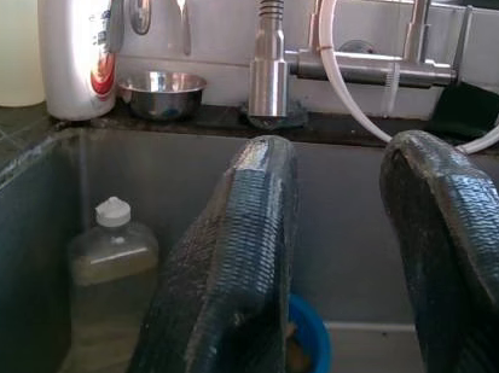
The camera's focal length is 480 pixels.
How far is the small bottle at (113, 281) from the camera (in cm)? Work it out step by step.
Real size: about 16.1 cm
Edges: (113, 197), (113, 365)
Size in pixels = 365 - 197 = 168 px
Depth = focal length * real size / size in pixels = 480 * 16.1 / 168 = 46.0 cm
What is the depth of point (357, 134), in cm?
47.8
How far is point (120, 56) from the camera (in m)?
0.476
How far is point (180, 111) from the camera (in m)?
0.468
